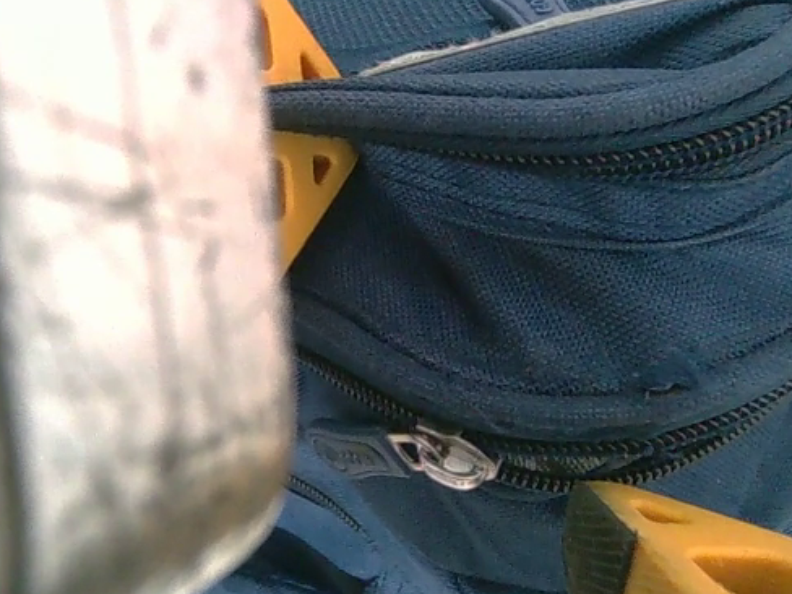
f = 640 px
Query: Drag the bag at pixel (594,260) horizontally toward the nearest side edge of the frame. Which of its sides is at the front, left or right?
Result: right
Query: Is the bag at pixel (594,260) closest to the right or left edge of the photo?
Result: right
